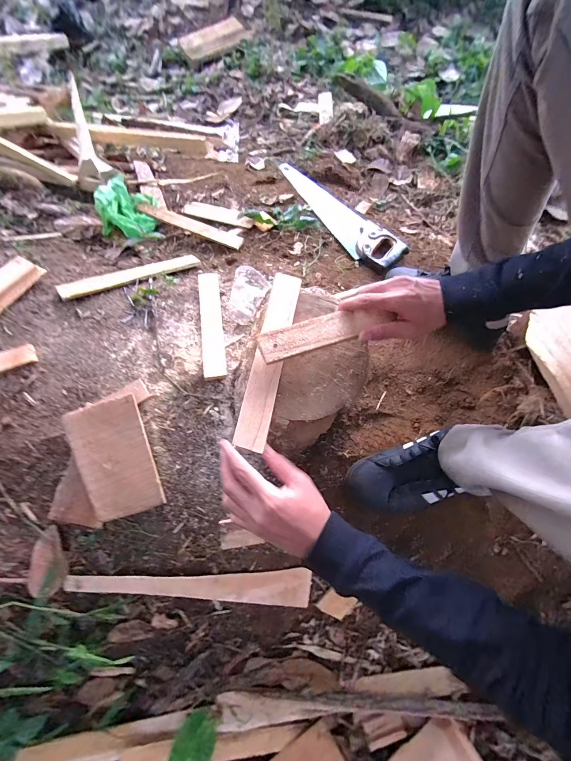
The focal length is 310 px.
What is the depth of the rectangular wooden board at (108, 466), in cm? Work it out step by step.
Endpoints: (95, 402), (130, 515)
True size ≈ 19.1 cm
Apparent size = √((130 − 95)² + (515 − 402)²) = 118 px
Depth = focal length × true size ÷ apparent size = 310 × 19.1 ÷ 118 = 50.2 cm
